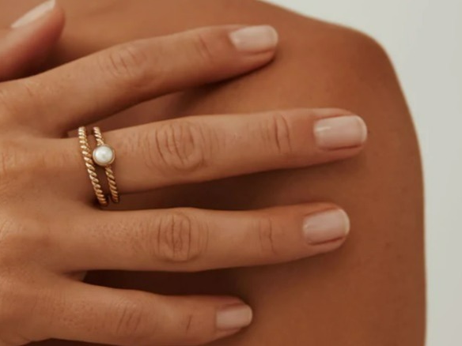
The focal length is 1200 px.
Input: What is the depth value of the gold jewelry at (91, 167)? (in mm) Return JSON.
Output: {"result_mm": 306}
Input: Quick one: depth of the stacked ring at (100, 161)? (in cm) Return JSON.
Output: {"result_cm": 30.5}
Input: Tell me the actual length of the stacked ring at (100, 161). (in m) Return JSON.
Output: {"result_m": 0.021}
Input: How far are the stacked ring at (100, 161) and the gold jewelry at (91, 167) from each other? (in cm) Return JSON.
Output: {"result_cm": 0.3}
